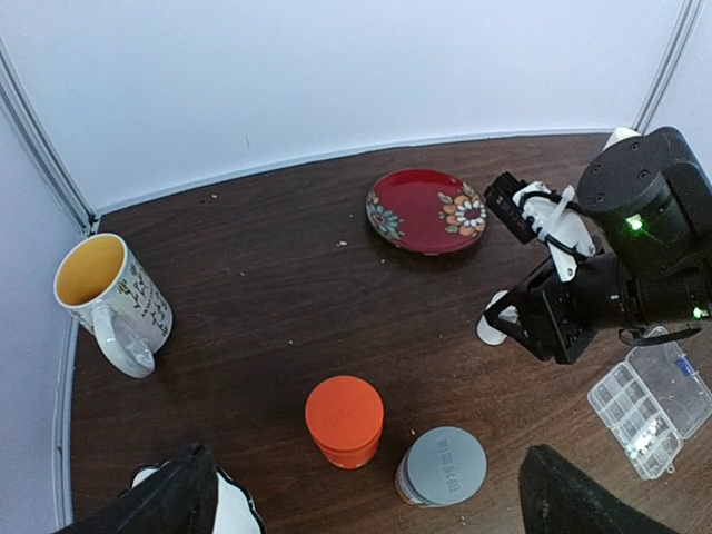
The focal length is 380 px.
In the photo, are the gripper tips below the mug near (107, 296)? Yes.
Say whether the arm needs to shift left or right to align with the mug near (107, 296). Left.
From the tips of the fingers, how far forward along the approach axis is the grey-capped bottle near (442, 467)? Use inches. ~3.2 in.
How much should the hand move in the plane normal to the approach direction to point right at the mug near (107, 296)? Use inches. 9.0 in to the left and 1.6 in down.
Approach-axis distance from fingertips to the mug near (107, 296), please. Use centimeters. ~17.6 cm.
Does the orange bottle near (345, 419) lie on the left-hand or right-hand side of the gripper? Left.
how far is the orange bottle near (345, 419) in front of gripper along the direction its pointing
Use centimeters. ~10.9 cm.
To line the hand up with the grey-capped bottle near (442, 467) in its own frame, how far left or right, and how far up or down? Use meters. 0.045 m to the right and 0.107 m down.
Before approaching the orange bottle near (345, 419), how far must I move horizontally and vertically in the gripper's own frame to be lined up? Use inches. 0.6 in to the left and 3.6 in down.
